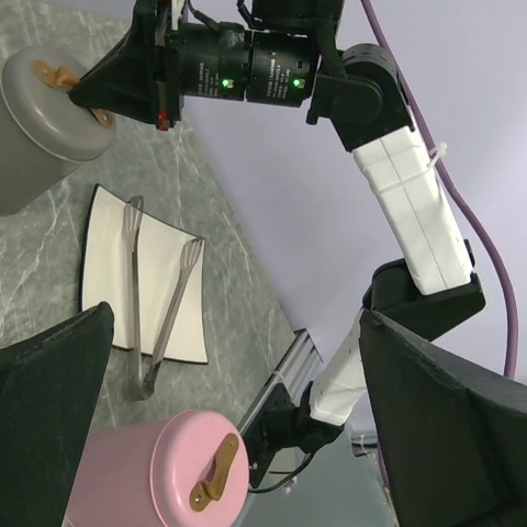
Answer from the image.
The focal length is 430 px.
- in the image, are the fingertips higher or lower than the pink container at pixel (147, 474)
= higher
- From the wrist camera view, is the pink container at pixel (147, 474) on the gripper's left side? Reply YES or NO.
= YES
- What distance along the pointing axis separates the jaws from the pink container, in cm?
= 1.1
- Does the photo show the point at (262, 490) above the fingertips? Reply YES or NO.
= NO
